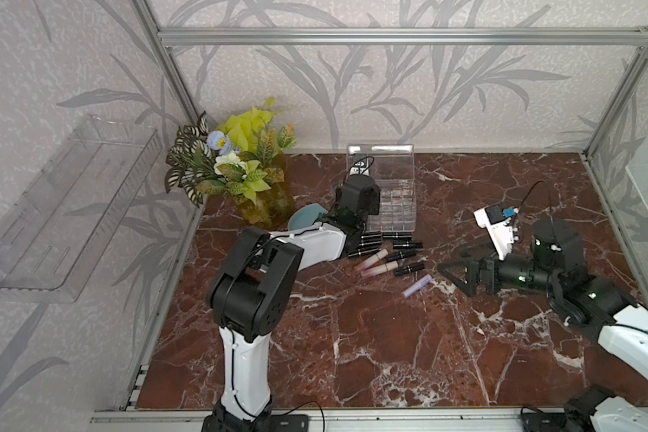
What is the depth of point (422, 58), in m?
1.04
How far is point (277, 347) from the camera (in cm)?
86.1
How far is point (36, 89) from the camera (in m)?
0.66
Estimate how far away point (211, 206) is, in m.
1.11
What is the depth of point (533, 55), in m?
1.04
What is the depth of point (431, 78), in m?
1.08
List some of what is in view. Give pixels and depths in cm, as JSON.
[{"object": "artificial flower plant vase", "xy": [242, 157], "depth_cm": 90.8}, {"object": "black lipstick silver band", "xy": [402, 271], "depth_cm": 96.7}]
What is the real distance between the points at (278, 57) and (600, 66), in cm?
84.6
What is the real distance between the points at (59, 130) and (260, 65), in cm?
47.4
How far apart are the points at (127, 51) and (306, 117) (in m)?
0.46
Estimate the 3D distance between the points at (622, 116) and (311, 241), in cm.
97.3
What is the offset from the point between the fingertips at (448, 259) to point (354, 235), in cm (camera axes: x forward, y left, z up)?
3.0, 17.6, 4.0
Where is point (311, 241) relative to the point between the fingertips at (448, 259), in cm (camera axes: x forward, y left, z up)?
-10.3, 23.5, 4.7
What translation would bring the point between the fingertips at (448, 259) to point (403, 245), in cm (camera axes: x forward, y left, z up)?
27.2, 7.0, -1.5
